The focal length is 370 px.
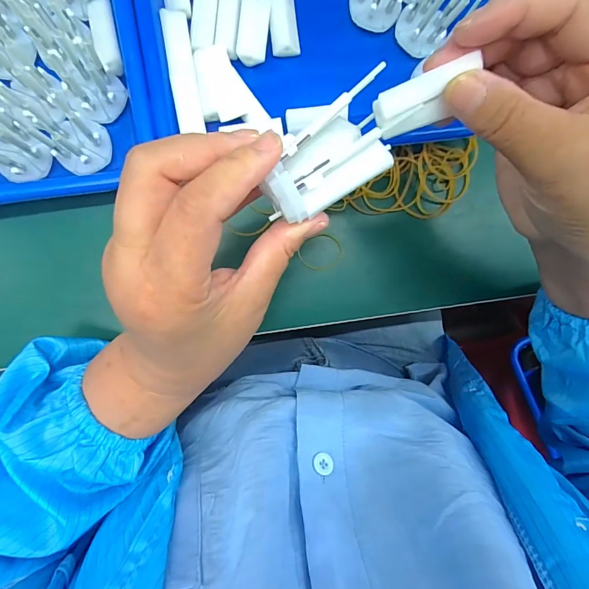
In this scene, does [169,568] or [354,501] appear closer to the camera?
[169,568]

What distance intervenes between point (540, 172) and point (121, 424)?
0.24 metres

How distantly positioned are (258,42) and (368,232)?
7.82 inches

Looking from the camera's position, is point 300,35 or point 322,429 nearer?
point 322,429

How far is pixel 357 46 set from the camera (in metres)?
0.29

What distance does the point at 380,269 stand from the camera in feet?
1.28

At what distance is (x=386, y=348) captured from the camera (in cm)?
43.4

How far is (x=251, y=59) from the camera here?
27.1 cm

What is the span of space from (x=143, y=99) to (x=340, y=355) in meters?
0.27

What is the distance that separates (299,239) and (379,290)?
23.1 centimetres

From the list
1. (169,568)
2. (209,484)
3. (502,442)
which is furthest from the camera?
(502,442)

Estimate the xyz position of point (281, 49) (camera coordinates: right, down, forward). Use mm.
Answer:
(-9, -182, 276)

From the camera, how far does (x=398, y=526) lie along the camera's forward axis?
0.19m

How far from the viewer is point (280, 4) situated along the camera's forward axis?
0.27m

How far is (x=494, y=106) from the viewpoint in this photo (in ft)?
0.51

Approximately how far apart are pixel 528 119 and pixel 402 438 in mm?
183

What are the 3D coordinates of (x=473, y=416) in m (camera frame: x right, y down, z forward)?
(0.135, 0.092, 0.280)

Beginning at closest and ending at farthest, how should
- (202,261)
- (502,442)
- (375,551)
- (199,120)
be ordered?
(202,261)
(375,551)
(502,442)
(199,120)

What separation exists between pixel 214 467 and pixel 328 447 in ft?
0.23

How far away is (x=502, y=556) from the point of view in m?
0.17

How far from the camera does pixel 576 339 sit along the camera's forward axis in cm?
23.2

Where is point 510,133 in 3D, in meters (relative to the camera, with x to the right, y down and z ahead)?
(0.091, -0.068, 0.156)

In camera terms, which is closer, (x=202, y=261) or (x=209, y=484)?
(x=202, y=261)
